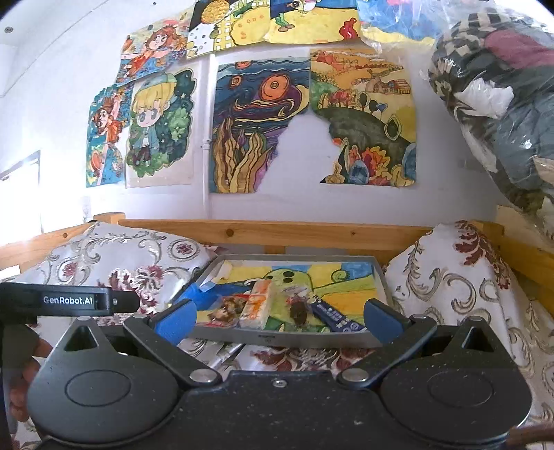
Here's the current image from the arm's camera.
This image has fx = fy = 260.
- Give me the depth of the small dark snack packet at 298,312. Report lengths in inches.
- 16.1 inches
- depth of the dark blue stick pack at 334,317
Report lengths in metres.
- 0.388 metres
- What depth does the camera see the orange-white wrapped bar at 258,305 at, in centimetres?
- 40.5 centimetres
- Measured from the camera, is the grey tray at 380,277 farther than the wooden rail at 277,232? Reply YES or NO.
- NO
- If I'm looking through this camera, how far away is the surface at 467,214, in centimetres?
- 54.0 centimetres
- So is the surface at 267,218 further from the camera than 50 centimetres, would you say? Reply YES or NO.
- YES
